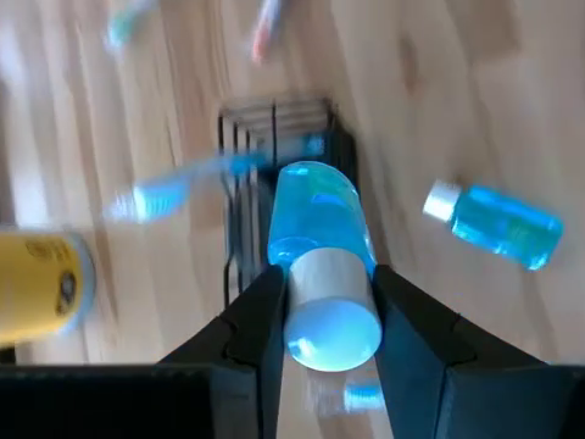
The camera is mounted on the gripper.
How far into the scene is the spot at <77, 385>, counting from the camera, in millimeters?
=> 35 mm.
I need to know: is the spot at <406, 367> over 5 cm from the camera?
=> Yep.
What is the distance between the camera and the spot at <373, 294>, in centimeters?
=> 9.4 cm.
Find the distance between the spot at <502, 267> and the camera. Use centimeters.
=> 29.4 cm.
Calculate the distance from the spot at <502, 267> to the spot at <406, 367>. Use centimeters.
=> 25.7 cm.
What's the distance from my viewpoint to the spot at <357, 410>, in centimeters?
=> 31.5 cm.
